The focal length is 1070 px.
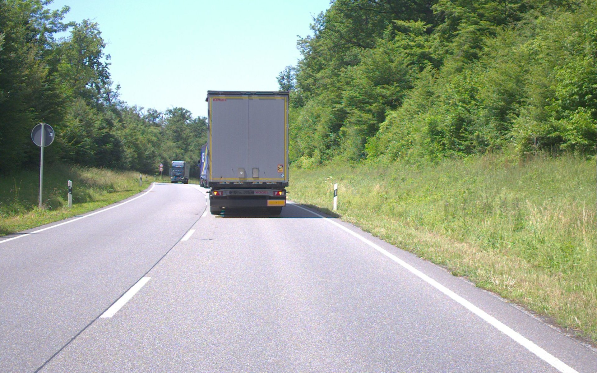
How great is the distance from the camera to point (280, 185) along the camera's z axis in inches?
1289

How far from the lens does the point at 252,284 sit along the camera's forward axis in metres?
14.0

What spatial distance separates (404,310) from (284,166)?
21.2 metres

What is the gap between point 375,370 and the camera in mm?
8045

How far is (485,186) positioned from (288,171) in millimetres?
6662

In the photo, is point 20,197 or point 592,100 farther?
point 20,197

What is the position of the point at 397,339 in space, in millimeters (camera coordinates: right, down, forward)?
(900, 1391, 9506)

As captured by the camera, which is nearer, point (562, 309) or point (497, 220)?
point (562, 309)

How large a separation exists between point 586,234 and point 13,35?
121 feet

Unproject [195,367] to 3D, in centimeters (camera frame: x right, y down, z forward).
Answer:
(-77, 139, 807)

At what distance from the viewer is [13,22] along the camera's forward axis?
158ft

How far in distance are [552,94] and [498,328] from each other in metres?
25.3

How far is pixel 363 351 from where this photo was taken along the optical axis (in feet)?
29.6

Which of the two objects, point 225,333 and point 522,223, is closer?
point 225,333

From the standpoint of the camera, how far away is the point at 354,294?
12.9m

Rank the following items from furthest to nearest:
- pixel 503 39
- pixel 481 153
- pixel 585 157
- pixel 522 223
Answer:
pixel 503 39 → pixel 481 153 → pixel 585 157 → pixel 522 223

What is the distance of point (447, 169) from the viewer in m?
49.4

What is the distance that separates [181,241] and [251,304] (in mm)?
10673

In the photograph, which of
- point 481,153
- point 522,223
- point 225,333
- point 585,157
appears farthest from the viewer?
point 481,153

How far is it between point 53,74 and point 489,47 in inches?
1042

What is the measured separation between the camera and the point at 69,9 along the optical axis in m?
71.9

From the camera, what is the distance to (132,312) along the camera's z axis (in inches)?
441

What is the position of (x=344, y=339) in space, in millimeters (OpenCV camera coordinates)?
(428, 1399, 9565)
